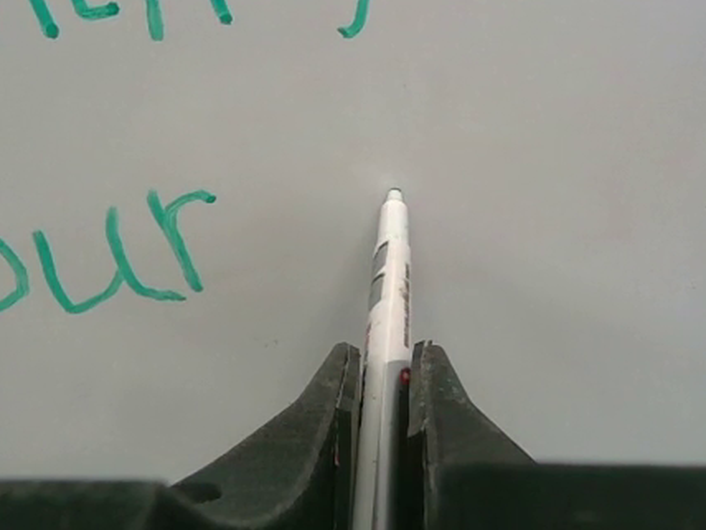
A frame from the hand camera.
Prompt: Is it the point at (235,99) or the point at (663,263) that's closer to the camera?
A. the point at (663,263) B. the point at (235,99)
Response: B

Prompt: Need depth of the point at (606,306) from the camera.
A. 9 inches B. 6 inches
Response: A

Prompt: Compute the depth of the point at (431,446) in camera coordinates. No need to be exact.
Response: 3 inches

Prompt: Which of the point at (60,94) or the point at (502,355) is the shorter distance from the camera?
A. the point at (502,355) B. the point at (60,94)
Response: B

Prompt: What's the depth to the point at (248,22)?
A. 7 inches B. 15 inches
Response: A

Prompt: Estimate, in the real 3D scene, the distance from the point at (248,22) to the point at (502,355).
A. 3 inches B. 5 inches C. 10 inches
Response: B

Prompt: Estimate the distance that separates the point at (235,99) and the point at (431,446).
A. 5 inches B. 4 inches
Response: A

